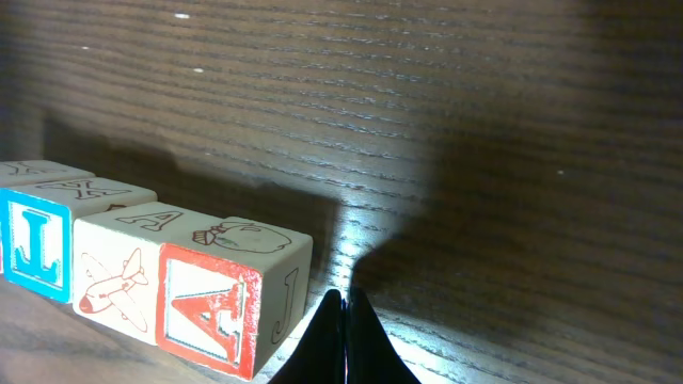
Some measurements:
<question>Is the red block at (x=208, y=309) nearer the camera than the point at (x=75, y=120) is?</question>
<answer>yes</answer>
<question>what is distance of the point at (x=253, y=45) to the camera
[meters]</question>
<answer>0.102 m</answer>
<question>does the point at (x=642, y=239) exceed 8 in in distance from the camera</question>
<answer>no</answer>
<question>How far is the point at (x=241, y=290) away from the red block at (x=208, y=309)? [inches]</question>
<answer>0.4 in</answer>
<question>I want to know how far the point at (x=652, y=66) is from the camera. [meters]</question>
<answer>0.074 m</answer>
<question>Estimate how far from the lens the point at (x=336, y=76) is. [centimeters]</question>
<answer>9.5 cm</answer>
